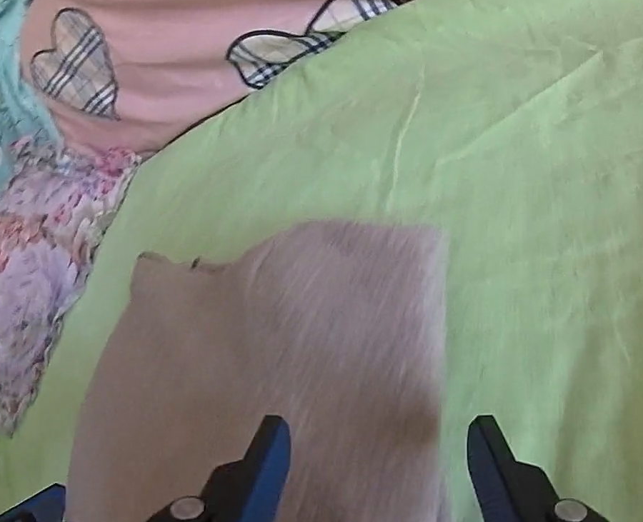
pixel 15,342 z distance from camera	495 mm.
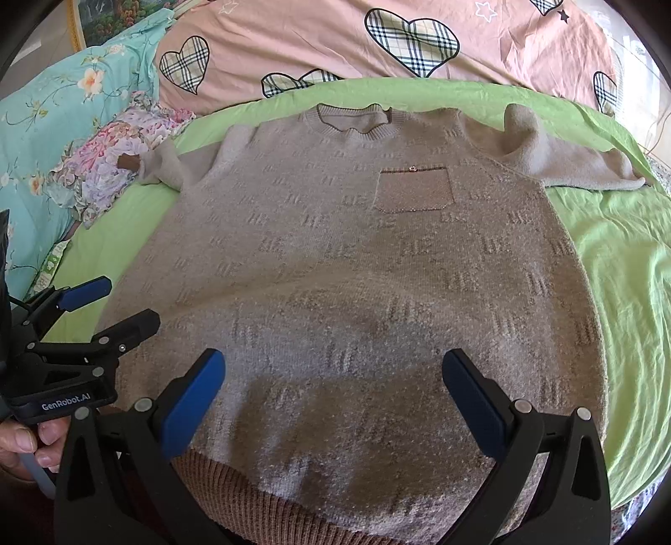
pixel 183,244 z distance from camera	263 mm.
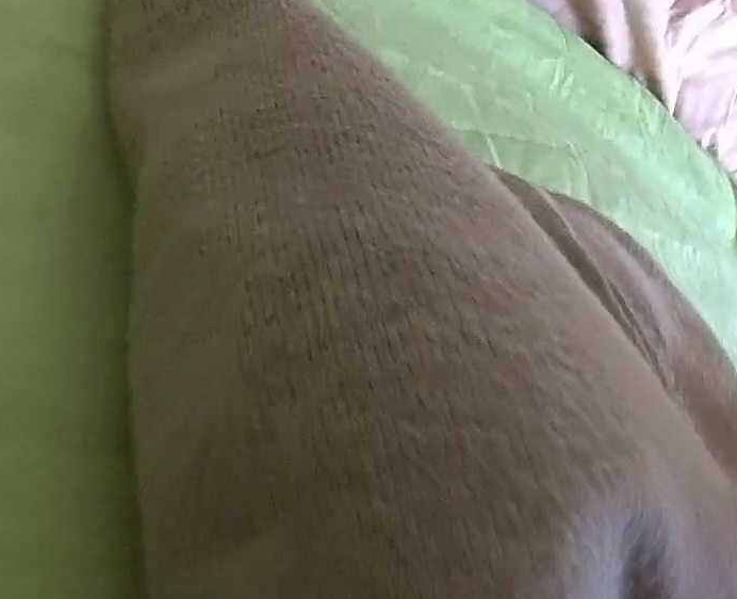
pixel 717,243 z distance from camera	479 mm.
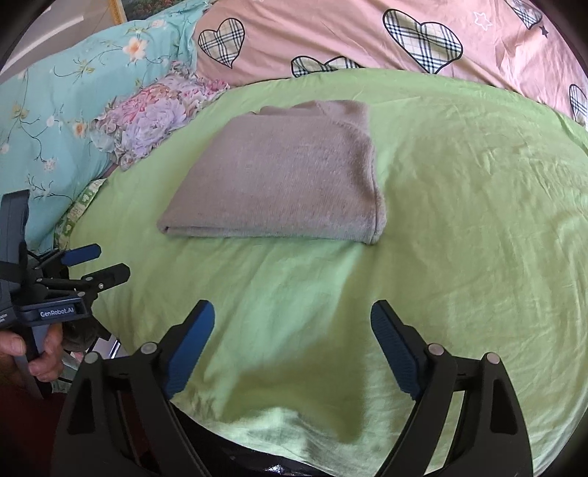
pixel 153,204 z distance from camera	312 mm.
